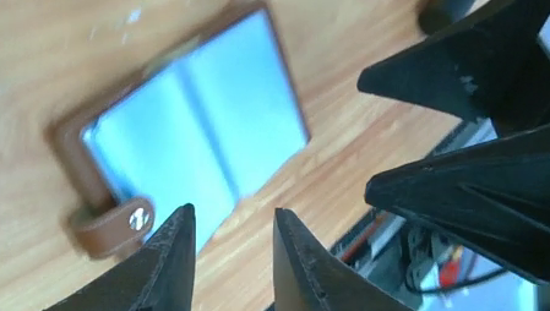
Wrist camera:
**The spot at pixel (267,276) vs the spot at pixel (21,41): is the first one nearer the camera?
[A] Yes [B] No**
[B] No

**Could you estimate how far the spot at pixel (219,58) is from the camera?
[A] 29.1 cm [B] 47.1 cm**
[A] 29.1 cm

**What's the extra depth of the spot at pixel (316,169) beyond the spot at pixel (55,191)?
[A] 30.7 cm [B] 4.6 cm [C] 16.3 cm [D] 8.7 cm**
[C] 16.3 cm

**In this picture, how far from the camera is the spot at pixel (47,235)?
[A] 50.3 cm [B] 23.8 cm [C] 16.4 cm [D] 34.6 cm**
[B] 23.8 cm

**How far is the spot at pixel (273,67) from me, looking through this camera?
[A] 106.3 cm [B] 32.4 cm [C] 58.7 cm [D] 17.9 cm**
[B] 32.4 cm

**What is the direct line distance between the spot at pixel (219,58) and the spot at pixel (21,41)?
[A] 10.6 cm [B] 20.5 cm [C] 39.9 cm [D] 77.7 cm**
[A] 10.6 cm

